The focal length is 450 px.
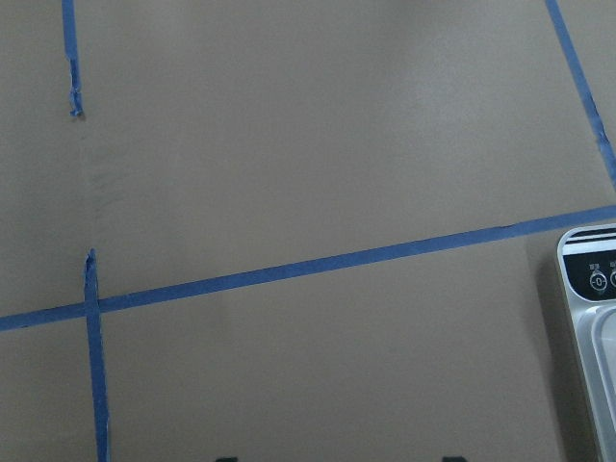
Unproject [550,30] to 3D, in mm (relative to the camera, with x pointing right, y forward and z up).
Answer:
(200, 370, 169)

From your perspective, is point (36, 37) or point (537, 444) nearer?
point (537, 444)

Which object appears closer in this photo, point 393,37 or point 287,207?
point 287,207

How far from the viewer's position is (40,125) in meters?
0.348

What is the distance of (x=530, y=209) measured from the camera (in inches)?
13.24

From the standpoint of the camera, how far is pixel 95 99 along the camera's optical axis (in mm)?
353

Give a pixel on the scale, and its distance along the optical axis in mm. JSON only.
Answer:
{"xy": [592, 290], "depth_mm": 302}

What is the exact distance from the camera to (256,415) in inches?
11.95

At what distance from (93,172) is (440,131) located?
0.268m

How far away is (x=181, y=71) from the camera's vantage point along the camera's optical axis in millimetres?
359

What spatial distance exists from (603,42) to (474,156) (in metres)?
0.153

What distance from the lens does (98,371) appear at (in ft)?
1.013

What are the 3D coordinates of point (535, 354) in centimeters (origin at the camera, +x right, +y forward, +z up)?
(15.9, 31.3, -8.5)

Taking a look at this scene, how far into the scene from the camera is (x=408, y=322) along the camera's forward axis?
0.318 meters

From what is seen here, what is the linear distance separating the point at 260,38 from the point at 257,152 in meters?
0.099

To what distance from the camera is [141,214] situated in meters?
0.333

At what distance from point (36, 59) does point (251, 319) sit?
10.76 inches
